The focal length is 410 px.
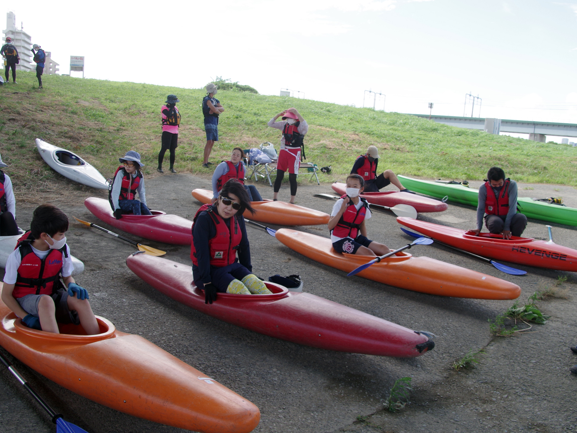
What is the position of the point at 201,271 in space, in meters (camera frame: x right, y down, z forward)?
(-0.65, 0.41, 3.09)

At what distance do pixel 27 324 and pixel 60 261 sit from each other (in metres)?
0.43

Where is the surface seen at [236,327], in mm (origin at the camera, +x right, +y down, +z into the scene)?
(-403, 872, 3220)

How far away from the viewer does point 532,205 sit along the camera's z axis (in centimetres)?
723

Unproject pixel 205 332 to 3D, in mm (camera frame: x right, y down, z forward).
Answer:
(-632, 885, 3127)

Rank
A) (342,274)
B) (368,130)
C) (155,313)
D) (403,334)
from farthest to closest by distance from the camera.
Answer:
(368,130) > (342,274) > (155,313) > (403,334)

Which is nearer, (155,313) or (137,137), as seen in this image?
(155,313)

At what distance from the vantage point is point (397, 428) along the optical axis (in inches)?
86.2

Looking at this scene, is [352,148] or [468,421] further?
[352,148]

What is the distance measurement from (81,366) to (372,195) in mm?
6101

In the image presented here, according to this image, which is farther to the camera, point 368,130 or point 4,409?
point 368,130

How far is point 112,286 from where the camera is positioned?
386cm

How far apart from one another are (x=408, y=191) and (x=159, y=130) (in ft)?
26.6

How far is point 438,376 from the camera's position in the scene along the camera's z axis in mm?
2724

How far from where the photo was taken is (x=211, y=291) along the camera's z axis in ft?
10.1

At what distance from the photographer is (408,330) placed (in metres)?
2.79

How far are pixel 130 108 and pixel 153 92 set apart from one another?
4834 mm

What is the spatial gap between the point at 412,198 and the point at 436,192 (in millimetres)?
1441

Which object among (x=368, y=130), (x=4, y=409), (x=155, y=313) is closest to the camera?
(x=4, y=409)

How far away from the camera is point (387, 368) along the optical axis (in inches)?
111

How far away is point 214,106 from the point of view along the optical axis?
28.6 ft

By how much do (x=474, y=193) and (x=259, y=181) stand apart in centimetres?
465

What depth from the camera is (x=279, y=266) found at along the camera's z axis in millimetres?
4648
